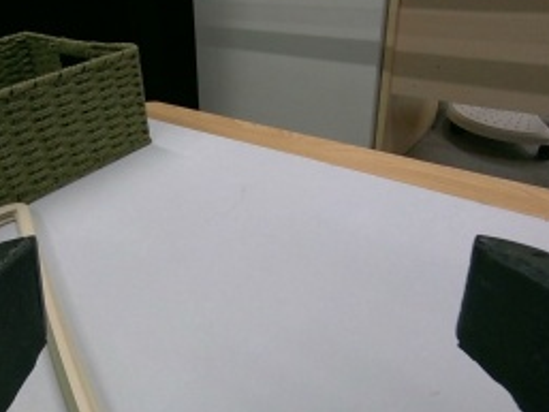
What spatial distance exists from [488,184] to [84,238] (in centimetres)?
40.5

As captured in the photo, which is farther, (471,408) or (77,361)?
(77,361)

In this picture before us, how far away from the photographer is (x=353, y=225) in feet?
1.38

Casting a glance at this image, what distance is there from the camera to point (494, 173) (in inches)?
67.92

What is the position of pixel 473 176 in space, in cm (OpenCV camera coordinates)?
(20.7, -3.1, 52.4)

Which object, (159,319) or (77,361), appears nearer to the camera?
(77,361)

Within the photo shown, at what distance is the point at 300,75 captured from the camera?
1.65 metres

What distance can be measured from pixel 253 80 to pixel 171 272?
1481mm

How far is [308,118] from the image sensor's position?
1713 mm

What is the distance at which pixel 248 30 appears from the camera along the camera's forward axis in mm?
1673

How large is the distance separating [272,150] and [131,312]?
0.28m

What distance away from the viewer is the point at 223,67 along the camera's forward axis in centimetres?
179.6

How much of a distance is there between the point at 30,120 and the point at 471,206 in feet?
1.40

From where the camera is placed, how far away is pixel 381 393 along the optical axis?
0.27 m

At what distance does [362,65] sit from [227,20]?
524 mm

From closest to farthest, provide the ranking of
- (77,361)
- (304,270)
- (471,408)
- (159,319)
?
(471,408) → (77,361) → (159,319) → (304,270)

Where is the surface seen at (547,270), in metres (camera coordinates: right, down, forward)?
(0.046, 0.011, 0.085)

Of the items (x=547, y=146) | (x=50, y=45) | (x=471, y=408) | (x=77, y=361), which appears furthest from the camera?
(x=547, y=146)

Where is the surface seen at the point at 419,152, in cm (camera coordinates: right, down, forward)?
(54.8, -20.2, 188.5)

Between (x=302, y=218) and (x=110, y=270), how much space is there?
0.18 meters

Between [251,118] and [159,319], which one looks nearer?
[159,319]

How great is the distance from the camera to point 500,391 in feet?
0.91

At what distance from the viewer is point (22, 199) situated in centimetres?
45.4
